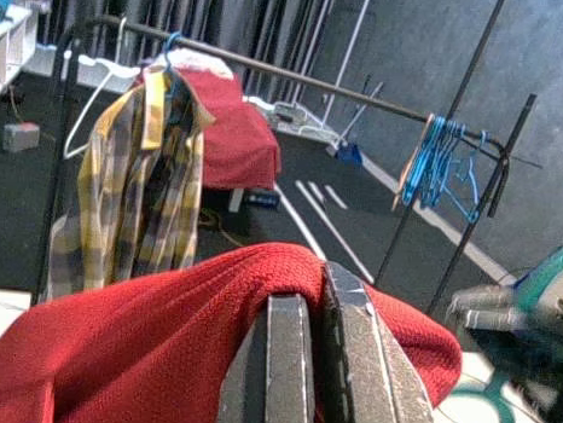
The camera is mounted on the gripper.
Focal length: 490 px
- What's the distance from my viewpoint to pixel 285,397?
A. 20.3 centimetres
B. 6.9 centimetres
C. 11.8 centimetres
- B
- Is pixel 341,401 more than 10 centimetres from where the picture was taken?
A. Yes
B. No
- B
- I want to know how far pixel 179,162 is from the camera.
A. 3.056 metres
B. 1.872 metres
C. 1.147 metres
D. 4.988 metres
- C
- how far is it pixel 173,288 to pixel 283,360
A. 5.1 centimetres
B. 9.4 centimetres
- A
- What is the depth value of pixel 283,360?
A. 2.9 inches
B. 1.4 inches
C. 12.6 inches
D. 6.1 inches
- A
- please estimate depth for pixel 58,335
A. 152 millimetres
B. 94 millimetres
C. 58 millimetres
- A
